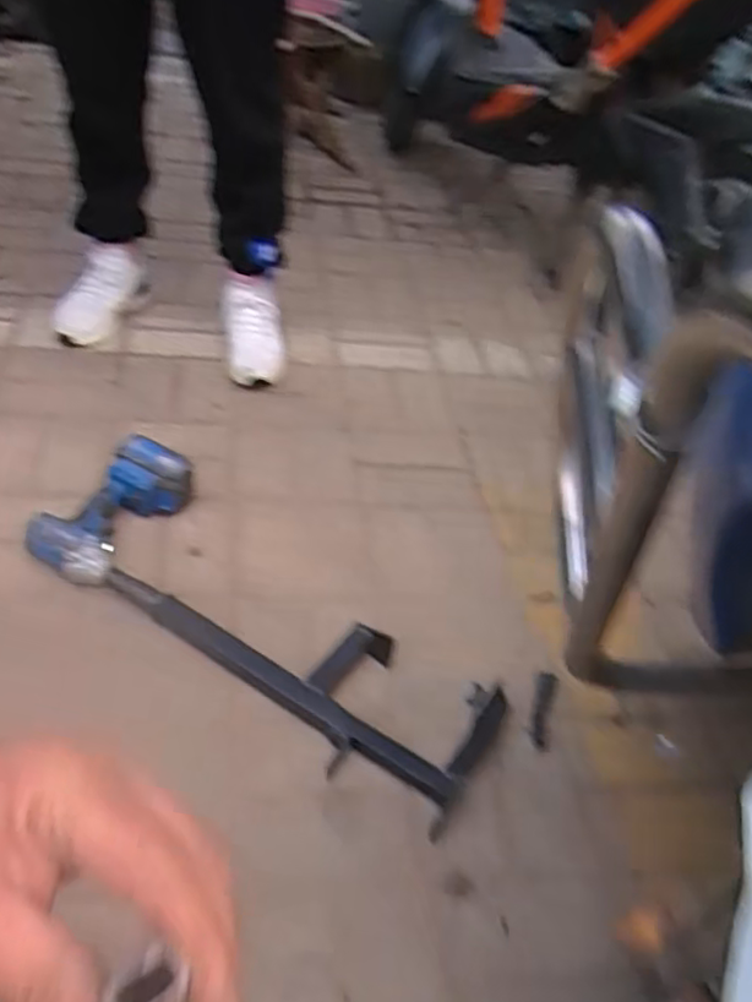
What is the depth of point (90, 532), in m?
1.03
